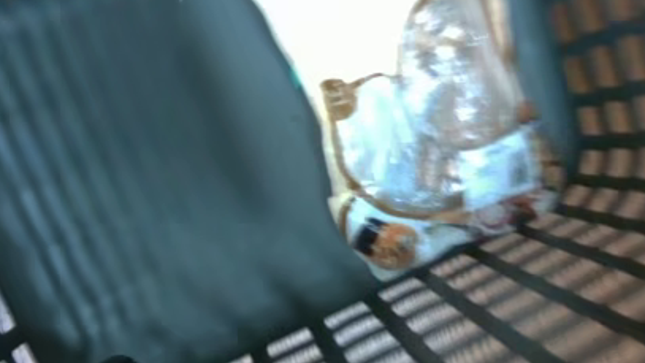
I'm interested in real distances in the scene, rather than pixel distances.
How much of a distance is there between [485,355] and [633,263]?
9.0cm

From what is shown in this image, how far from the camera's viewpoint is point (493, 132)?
11.72 inches

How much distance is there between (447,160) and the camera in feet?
0.97

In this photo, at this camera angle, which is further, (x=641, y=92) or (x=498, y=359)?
(x=641, y=92)

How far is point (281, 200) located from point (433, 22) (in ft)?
0.46

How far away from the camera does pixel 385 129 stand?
30.3 centimetres

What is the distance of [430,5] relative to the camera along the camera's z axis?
30.6 cm

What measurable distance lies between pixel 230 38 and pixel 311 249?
13.1 cm

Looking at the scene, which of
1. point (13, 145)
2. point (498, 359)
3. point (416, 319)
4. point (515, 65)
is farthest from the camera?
point (515, 65)

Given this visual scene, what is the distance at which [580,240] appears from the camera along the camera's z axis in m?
0.28

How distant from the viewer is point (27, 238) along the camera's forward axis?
28.7 centimetres

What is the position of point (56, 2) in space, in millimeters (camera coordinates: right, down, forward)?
(-139, -94, 286)

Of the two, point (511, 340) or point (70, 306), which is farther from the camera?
point (70, 306)

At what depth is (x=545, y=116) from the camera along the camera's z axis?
0.34m

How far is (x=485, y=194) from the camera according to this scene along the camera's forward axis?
303 mm

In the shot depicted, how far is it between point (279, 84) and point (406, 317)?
0.15 m

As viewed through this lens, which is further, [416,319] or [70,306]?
[70,306]

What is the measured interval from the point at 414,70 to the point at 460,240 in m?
0.11

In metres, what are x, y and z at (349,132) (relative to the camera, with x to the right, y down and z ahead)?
(0.017, -0.029, 0.309)

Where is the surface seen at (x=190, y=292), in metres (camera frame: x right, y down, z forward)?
(-0.076, 0.064, 0.303)

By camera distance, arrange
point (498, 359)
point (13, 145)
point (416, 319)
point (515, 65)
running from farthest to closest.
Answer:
point (515, 65) > point (13, 145) > point (416, 319) > point (498, 359)

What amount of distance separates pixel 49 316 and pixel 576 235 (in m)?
0.30

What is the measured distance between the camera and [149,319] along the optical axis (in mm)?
299
